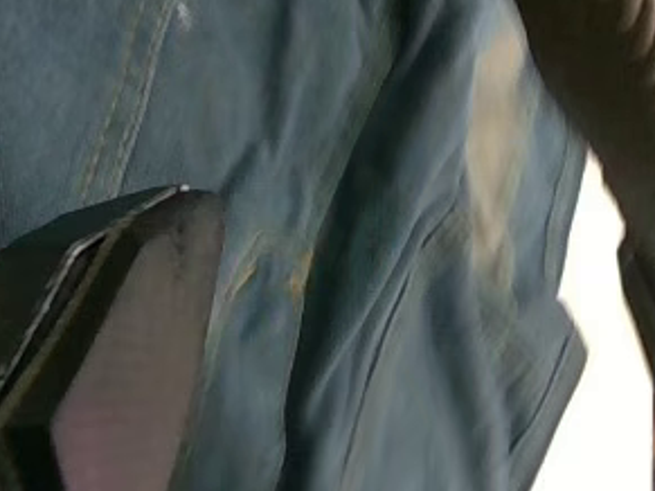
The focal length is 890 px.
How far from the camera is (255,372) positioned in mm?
239

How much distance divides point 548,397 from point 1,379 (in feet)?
1.19

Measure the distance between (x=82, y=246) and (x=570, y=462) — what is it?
40.4 centimetres

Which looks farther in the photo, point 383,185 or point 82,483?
point 383,185

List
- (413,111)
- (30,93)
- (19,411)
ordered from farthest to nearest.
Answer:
(413,111) → (30,93) → (19,411)

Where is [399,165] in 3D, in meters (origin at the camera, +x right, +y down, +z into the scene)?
(0.023, -0.026, 0.289)

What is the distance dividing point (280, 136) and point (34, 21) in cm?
8.0

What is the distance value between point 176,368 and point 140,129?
0.13 meters

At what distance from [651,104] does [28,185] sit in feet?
0.43

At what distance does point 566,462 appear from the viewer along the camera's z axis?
435 millimetres

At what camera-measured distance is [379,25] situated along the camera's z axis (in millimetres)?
290

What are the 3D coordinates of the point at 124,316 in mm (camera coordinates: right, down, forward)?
(-16, 6, 77)

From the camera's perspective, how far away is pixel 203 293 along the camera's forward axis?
4.06 inches

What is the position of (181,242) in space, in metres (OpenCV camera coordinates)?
(-0.014, -0.001, 0.093)

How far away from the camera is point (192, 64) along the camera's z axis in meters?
0.23

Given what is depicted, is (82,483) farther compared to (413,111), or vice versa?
(413,111)

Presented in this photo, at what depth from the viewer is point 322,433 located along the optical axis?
257 mm

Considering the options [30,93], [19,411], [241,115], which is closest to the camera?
[19,411]

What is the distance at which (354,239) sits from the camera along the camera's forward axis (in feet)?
0.90

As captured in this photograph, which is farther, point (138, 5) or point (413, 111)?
point (413, 111)

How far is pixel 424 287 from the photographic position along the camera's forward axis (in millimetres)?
301

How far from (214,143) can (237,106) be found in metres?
0.01

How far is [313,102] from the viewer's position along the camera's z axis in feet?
0.86
